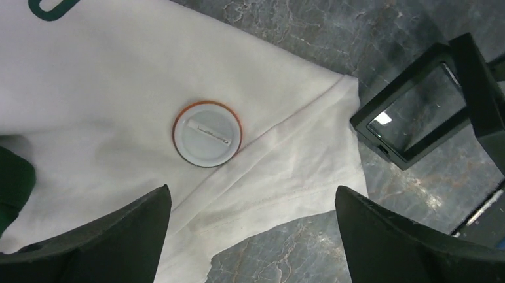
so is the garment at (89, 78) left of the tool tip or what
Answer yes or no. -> yes
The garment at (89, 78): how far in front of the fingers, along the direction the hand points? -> about 5.5 centimetres
